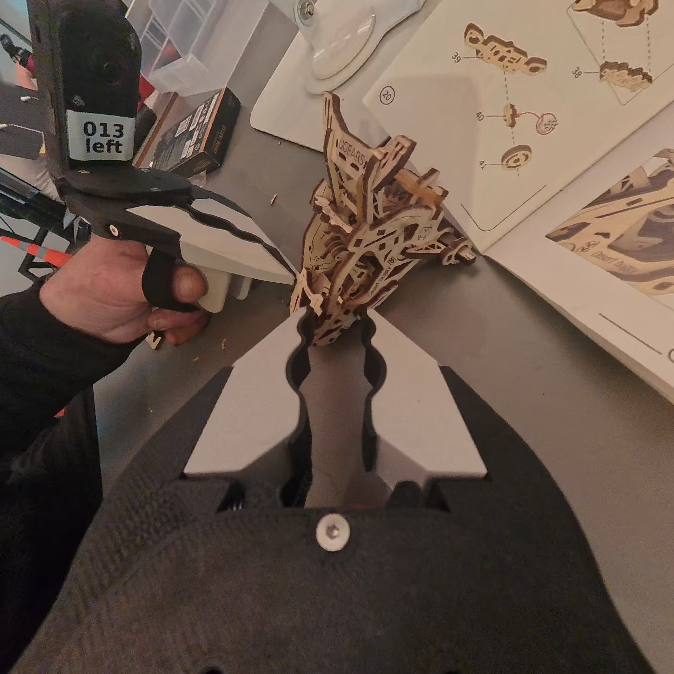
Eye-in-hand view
The spot at x=597, y=411 lies at roughly 3.9 inches from the camera.
The distance from the camera to the spot at x=315, y=374 is 6.9 inches.
The depth of the spot at x=627, y=422 is 3.7 inches.
The spot at x=655, y=370 appears at a camera distance of 3.4 inches.
The direct distance between the spot at x=315, y=374 and the spot at x=627, y=422 works out to 5.4 inches.
The z-distance from the camera to the spot at x=400, y=91 is 4.9 inches.
